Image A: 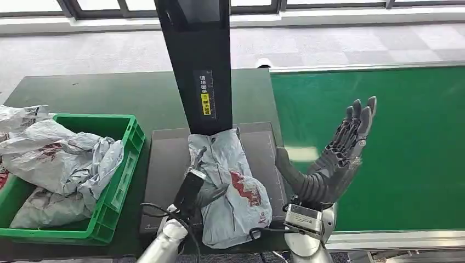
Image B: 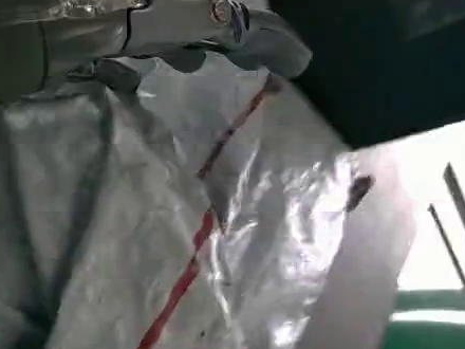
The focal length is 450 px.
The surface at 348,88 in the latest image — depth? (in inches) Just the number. 10.6
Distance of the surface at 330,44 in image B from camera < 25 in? Yes.
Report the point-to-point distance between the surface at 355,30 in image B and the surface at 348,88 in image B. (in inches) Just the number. 1.3
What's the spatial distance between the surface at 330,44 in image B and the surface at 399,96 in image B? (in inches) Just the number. 1.9
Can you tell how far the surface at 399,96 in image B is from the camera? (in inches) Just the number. 10.1
